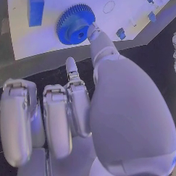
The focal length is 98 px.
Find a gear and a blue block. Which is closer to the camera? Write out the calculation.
Gear: pixel (76, 23), depth ~ 12.2 cm
Blue block: pixel (35, 6), depth ~ 6.2 cm
Compare the depths: 6.2 < 12.2
Closer to the camera: blue block
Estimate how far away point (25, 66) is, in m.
0.150
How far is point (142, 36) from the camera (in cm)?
45.7
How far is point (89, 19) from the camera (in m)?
0.133
